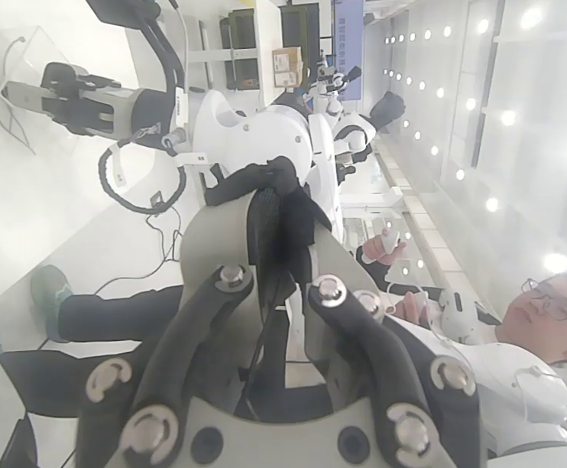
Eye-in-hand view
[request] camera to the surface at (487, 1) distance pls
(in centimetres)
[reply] 499.2 centimetres
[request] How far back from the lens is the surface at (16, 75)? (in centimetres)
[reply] 34.4 centimetres
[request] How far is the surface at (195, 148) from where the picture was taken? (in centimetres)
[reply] 29.9 centimetres
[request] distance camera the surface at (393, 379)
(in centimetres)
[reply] 7.1 centimetres
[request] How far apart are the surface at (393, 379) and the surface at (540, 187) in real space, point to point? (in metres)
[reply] 5.519 metres
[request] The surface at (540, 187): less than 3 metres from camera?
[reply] no
